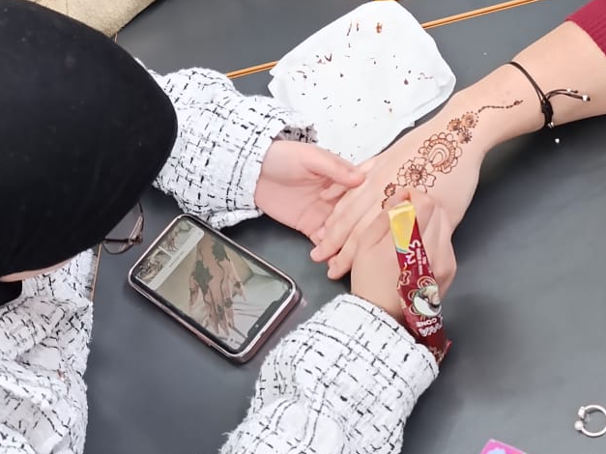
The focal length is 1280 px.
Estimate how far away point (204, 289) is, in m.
1.283
